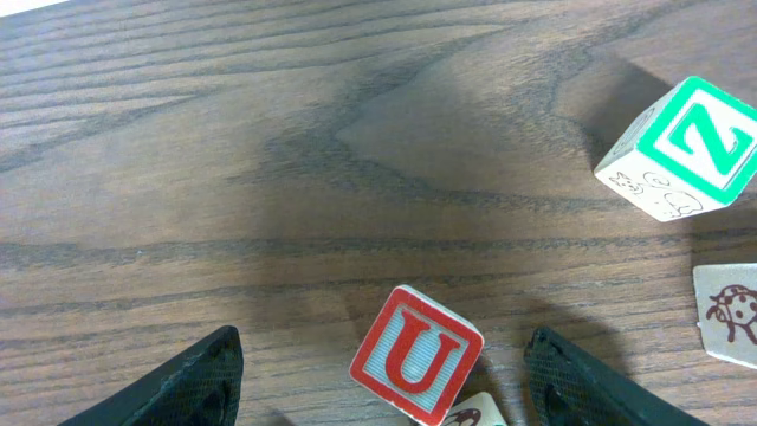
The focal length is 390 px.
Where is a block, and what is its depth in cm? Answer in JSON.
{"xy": [421, 347], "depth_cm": 11.0}
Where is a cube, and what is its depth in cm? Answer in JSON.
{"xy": [724, 282], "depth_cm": 11.7}
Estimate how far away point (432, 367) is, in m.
0.11
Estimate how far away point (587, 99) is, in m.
0.15
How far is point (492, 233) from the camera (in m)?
0.14
